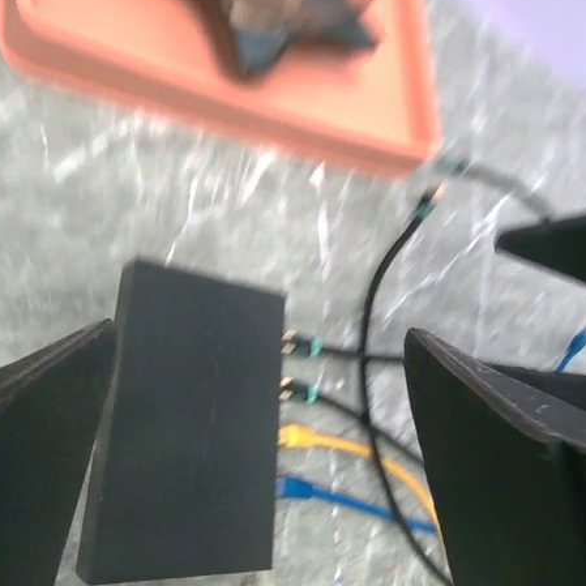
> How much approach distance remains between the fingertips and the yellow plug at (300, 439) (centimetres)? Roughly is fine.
Approx. 4 centimetres.
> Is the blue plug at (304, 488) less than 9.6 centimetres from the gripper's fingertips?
no
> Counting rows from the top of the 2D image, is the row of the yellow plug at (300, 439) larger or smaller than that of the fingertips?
The row number is larger for the yellow plug at (300, 439).
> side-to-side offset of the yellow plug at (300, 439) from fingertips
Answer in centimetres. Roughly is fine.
Estimate: 2 centimetres to the right.
